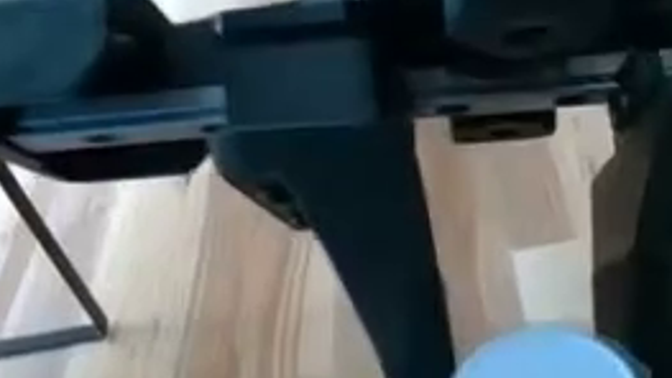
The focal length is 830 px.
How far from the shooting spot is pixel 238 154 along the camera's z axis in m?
0.124

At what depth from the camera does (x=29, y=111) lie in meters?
0.124

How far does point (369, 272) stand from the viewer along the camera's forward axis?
0.414 ft

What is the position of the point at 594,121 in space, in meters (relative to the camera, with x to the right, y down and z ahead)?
(0.146, -0.038, 0.462)

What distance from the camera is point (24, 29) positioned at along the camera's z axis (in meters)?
0.121

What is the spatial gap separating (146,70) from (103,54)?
0.010 metres

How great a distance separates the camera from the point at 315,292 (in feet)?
1.350

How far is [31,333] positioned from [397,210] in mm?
365

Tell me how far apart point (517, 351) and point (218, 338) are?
1.018ft

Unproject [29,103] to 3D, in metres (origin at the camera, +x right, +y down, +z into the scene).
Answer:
(-0.041, -0.011, 0.122)

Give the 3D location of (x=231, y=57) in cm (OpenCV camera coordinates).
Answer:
(-1.4, -1.8, 12.5)

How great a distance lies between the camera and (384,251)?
0.125 metres

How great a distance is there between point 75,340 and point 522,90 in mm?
344

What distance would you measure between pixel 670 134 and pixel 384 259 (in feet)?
0.152

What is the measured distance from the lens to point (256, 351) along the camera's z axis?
39.0 centimetres

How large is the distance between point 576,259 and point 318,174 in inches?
11.29

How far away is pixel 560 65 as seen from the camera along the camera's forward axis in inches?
5.01

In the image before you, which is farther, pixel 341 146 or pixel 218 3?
pixel 218 3

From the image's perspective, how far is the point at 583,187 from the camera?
421mm
